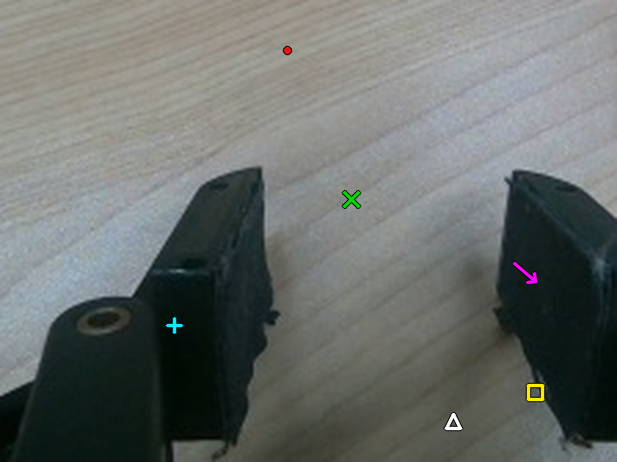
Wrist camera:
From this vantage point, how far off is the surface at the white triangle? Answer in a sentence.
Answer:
The distance from the camera to the surface at the white triangle is 10.0 centimeters.
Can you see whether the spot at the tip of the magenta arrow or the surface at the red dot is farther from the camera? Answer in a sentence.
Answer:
Seen from the camera, of the spot at the tip of the magenta arrow and the surface at the red dot the further one is the surface at the red dot.
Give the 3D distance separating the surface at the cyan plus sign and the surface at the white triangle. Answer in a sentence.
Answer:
The segment joining the surface at the cyan plus sign and the surface at the white triangle has a length of 5.4 centimeters.
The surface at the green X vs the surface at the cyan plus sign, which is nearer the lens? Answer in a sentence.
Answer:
Measured from the camera, the closer of the surface at the green X and the surface at the cyan plus sign is the surface at the cyan plus sign.
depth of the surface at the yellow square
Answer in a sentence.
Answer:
The distance from the camera to the surface at the yellow square is 10.1 centimeters.
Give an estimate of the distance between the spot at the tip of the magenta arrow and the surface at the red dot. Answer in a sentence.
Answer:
The straight-line distance between the spot at the tip of the magenta arrow and the surface at the red dot is 7.3 centimeters.
